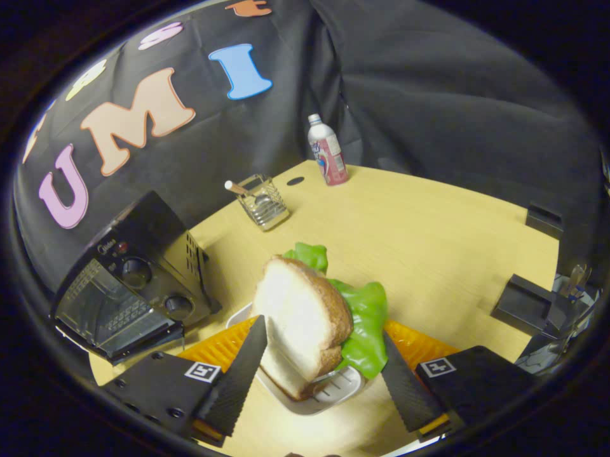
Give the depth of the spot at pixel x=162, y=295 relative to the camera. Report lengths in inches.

7

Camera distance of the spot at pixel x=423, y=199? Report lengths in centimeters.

31

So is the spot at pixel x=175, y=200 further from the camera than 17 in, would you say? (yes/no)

Yes.

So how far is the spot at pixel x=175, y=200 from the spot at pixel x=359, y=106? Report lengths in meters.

0.82

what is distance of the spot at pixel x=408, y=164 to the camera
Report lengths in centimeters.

75

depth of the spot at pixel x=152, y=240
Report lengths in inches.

8

